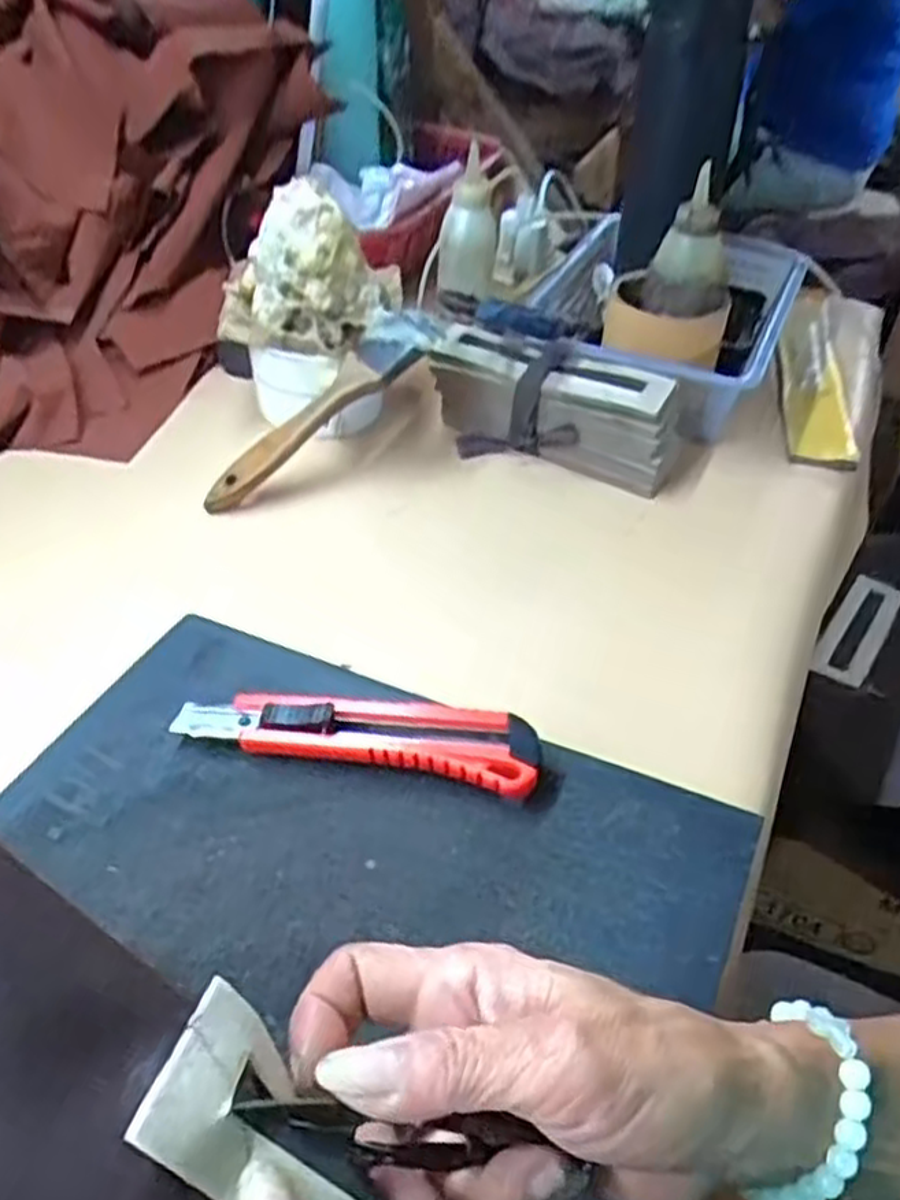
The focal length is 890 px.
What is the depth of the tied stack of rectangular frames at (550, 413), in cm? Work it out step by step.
Edge pixels: (435, 377), (681, 438)
True size across the line of sight ≈ 16.5 cm
Apparent size = sqrt((681 - 435)^2 + (438 - 377)^2) = 253 px
Distance = focal length * true size / apparent size = 890 * 16.5 / 253 = 58.0 cm
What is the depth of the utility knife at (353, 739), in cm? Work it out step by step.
Edge pixels: (183, 704), (540, 767)
True size across the line of sight ≈ 15.7 cm
Apparent size = sqrt((540 - 183)^2 + (767 - 704)^2) = 363 px
Distance = focal length * true size / apparent size = 890 * 15.7 / 363 = 38.5 cm
